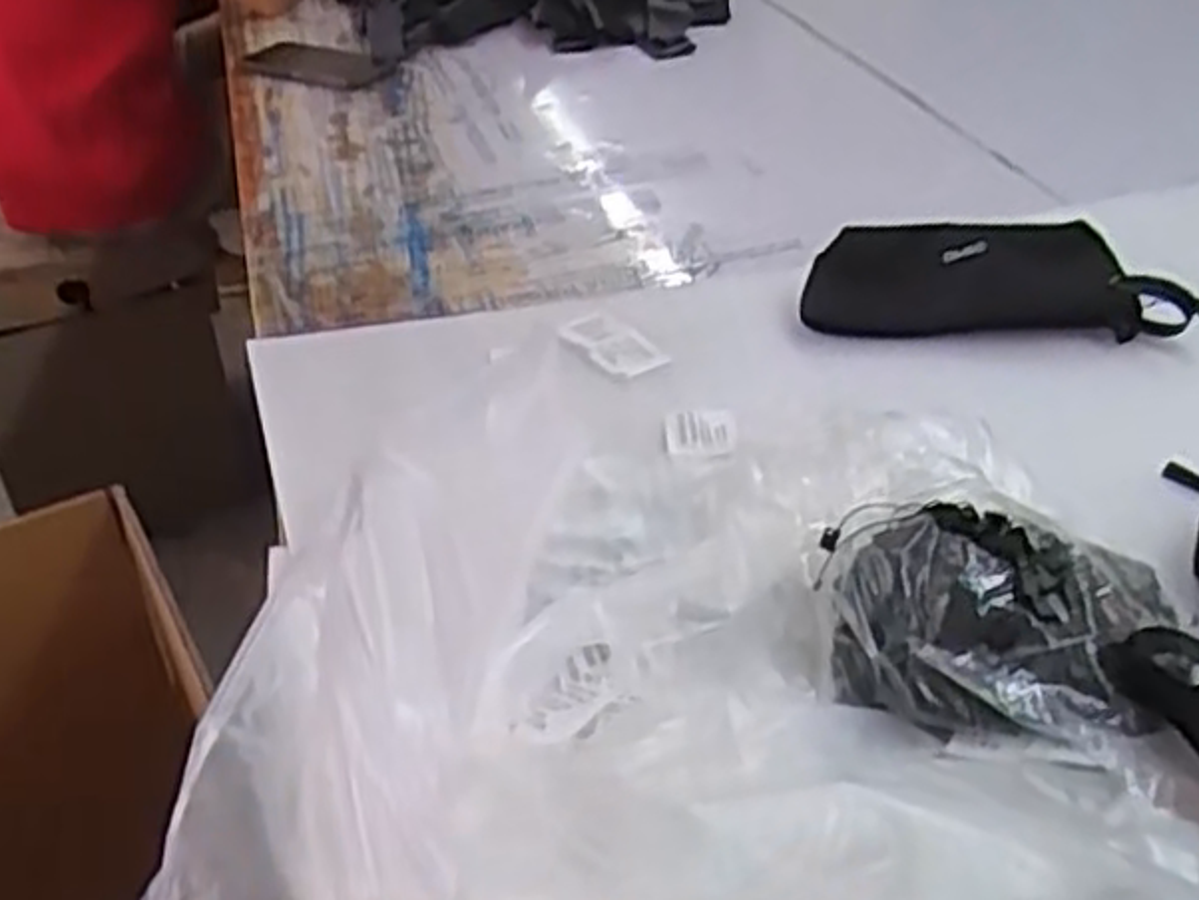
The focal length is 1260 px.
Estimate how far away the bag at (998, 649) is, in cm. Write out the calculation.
Endpoints: (828, 621), (1182, 624)
Actual size ≈ 14.8 cm
Size in pixels = √((1182 - 828)² + (624 - 621)²) = 354 px
Depth = focal length × actual size / size in pixels = 1260 × 14.8 / 354 = 52.7 cm
